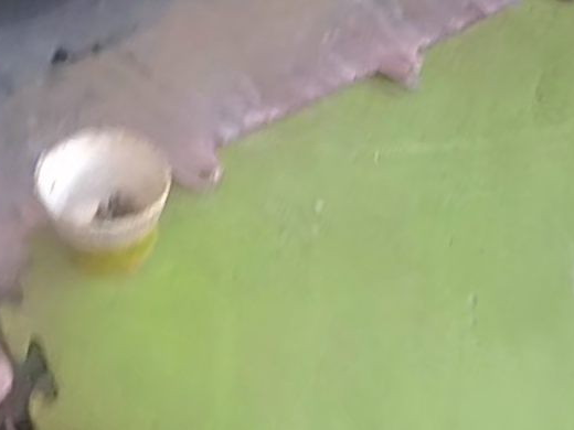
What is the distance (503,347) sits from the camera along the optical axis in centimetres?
61.8

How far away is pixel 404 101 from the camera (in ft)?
2.417

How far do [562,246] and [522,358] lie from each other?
0.130 m

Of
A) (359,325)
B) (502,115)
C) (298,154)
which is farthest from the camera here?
(502,115)

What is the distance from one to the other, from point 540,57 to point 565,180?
0.156 metres

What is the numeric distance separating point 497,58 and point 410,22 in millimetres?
105

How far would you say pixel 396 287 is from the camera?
24.99 inches

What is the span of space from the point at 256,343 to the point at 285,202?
0.453ft

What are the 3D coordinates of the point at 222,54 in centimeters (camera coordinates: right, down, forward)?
(-6.6, -16.3, 73.4)

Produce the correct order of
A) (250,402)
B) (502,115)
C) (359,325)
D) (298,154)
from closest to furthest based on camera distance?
(250,402) < (359,325) < (298,154) < (502,115)

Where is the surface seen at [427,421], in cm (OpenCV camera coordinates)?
(11.3, 16.6, 57.3)

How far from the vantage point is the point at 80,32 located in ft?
2.388

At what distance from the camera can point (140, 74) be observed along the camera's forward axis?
2.320 ft

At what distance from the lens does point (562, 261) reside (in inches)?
26.45

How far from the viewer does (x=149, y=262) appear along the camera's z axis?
58.3cm

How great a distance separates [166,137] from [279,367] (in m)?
0.235

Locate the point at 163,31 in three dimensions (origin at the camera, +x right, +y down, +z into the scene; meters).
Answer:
(-0.127, -0.190, 0.747)

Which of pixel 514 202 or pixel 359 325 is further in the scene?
pixel 514 202

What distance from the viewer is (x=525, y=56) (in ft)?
2.582

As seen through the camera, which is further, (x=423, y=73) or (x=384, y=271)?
(x=423, y=73)

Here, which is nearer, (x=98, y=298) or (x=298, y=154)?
(x=98, y=298)

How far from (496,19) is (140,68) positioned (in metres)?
0.397

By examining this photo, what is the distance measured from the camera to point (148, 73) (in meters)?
0.709
